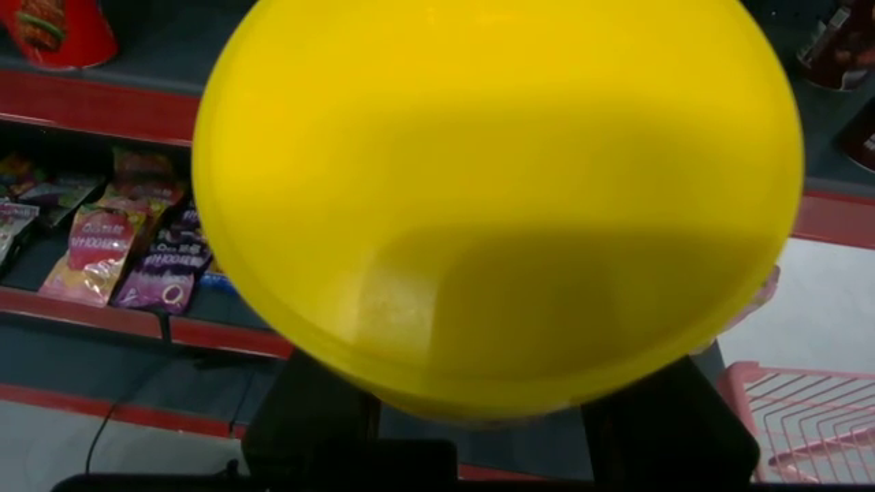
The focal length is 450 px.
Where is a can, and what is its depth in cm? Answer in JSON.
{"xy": [837, 56], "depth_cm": 43.5}
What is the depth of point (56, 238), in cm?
75.3
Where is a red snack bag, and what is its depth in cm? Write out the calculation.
Location: (86, 272)
Endpoints: (72, 299), (115, 209)
Size in pixels = sqrt((115 - 72)**2 + (299 - 209)**2) = 100 px
Physical size ~ 15.7 cm
Distance from the camera = focal length * physical size / size in pixels = 450 * 15.7 / 100 = 70.7 cm
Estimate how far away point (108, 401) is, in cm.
97.2
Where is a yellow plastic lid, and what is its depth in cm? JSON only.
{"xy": [499, 170], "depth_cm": 6.5}
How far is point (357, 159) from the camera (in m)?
0.067
